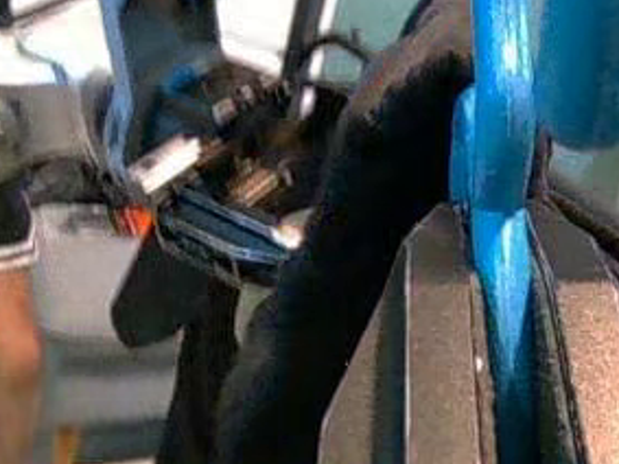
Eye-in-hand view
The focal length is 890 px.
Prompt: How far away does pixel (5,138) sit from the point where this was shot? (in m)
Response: Close to 0.367 metres.

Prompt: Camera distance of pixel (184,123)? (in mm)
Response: 322 millimetres from the camera.

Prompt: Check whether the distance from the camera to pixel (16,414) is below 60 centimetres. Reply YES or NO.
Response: NO

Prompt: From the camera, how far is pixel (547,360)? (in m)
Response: 0.075 metres.

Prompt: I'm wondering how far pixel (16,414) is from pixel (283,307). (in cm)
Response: Straight line: 115.6 centimetres.

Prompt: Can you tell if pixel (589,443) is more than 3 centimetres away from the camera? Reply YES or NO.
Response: YES

